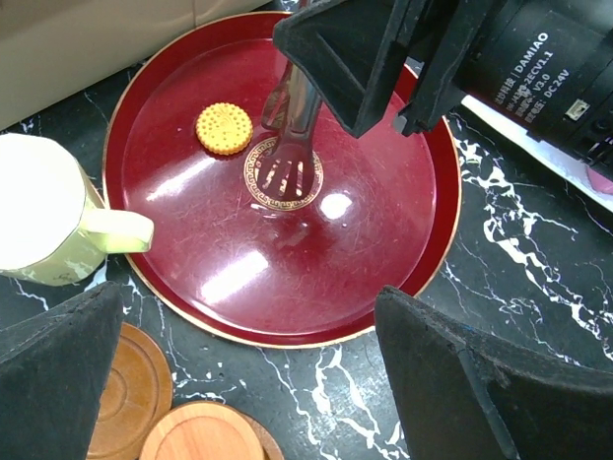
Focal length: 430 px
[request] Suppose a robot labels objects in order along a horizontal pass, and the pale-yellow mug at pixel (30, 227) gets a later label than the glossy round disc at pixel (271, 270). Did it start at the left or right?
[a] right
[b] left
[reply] [a] right
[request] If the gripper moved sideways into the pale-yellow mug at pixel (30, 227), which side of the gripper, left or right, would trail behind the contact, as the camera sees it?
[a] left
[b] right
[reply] [b] right
